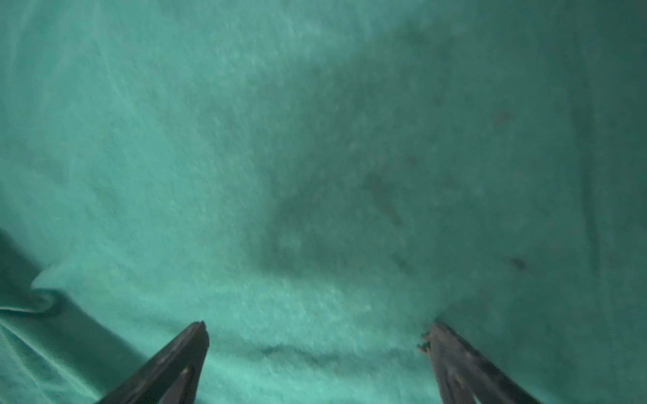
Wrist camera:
Query: What distance is the surface at (545,197) from the camera at, in inches?
Result: Its depth is about 3.0 in.
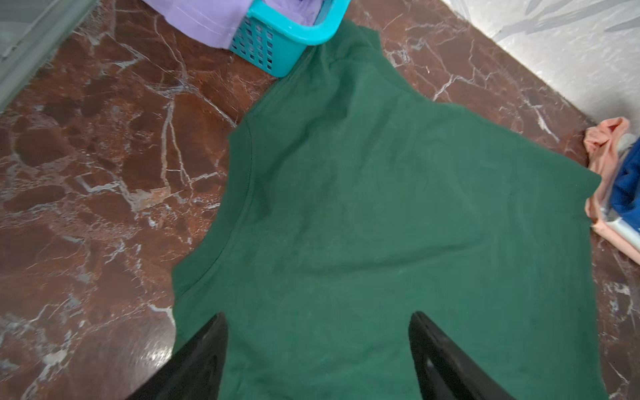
Query: What distance is the surface at (556,235) from the camera at, in inches?
Result: Its depth is about 15.7 in.
